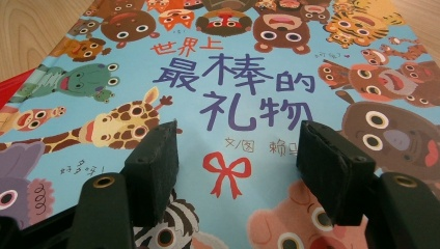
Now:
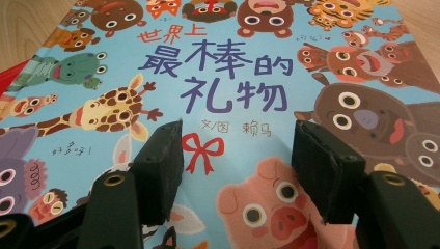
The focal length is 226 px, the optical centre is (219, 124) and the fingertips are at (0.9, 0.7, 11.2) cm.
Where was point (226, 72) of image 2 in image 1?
[247, 87]
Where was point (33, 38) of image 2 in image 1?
[37, 47]
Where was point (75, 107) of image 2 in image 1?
[85, 121]
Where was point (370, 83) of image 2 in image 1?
[396, 102]
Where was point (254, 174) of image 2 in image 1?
[286, 199]
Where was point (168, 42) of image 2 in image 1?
[183, 54]
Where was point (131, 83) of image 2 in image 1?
[146, 97]
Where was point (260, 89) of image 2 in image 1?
[284, 106]
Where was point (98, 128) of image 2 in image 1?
[111, 144]
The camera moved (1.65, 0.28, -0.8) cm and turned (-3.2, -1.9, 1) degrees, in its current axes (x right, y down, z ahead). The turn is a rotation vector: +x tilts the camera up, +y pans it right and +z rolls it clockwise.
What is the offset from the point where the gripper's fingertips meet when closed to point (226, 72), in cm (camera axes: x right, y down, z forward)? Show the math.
Match in image 1: (247, 87)
Lens distortion: small
With the camera's turn undone = (247, 87) rotated by (3.2, 1.9, -1) degrees = (254, 73)
Parallax in x = 254 - 226 = 28 px
Pixels from centre = 254 - 219 = 35 px
Depth = (focal length × move right - pixels from centre × move ahead) / parallax = (226 × 1.65 - 35 × (-0.8)) / 28 = (372.9 - (-28)) / 28 = 400.9 / 28 = 14.3 cm
Right of the camera = (x - centre x) × depth / focal length = (226 - 219) × 14.3 / 226 = 0.4 cm
Down from the camera = (y - centre y) × depth / focal length = (72 - 124) × 14.3 / 226 = -3.3 cm
From the fingertips = (right, down, depth) - fingertips = (0.4, -3.3, 14.3) - (0.9, 0.7, 11.2) = (-0.5, -4.0, 3.1) cm
Between the fingers? no
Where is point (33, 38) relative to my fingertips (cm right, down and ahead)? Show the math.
Match in image 1: (37, 47)
Lens distortion: small
With the camera's turn undone = (37, 47) rotated by (3.2, 1.9, -1) degrees = (44, 38)
Parallax in x = 44 - 33 = 11 px
Pixels from centre = 44 - 219 = -175 px
Depth = (focal length × move right - pixels from centre × move ahead) / parallax = (226 × 1.65 - (-175) × (-0.8)) / 11 = (372.9 - 140) / 11 = 232.9 / 11 = 21.2 cm
Right of the camera ≈ -17.6 cm
Down from the camera ≈ -8.1 cm
From the fingertips = (right, down, depth) - fingertips = (-17.6, -8.1, 21.2) - (0.9, 0.7, 11.2) = (-18.5, -8.8, 10.0) cm
Between the fingers? no
